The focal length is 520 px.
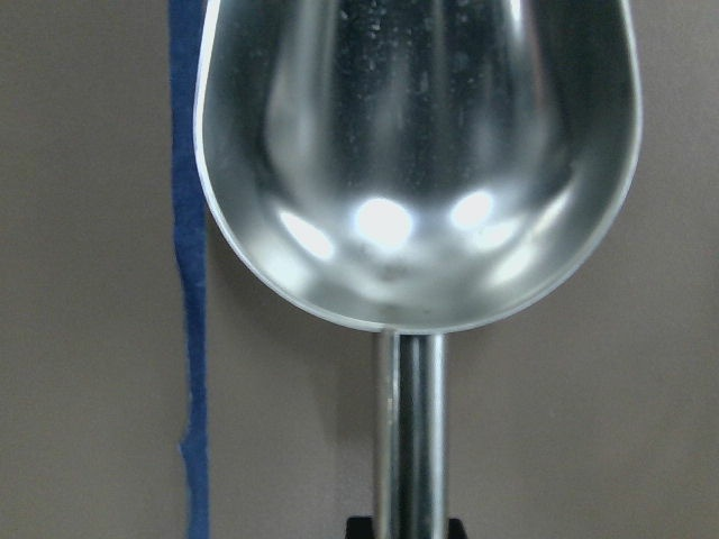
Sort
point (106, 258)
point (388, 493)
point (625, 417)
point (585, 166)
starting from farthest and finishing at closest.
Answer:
point (625, 417), point (106, 258), point (585, 166), point (388, 493)

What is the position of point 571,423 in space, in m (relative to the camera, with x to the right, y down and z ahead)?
(0.074, 0.055, 0.182)

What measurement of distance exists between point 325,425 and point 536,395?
0.07m

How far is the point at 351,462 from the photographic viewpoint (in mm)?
179

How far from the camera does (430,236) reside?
5.58 inches

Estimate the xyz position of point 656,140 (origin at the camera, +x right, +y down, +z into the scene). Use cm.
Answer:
(9.3, -4.0, 16.4)

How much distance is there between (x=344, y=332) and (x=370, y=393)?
2.3cm

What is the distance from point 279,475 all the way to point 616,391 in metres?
0.12

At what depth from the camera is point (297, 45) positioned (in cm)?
13.7

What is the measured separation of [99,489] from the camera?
0.17 meters

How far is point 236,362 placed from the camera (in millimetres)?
169

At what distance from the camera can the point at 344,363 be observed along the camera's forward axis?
171 mm

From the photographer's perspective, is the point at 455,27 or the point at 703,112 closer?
the point at 455,27

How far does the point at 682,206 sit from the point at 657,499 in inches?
4.25

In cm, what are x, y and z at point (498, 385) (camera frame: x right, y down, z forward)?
(4.7, 4.0, 17.7)

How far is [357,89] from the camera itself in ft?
0.47

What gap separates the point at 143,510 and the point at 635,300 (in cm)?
18.2

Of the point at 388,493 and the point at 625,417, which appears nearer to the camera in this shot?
the point at 388,493

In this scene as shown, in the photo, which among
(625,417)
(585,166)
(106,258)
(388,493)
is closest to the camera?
(388,493)

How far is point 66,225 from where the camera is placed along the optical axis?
157 mm

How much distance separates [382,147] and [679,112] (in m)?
0.10

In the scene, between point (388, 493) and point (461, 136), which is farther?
point (461, 136)

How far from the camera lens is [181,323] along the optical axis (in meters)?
0.17
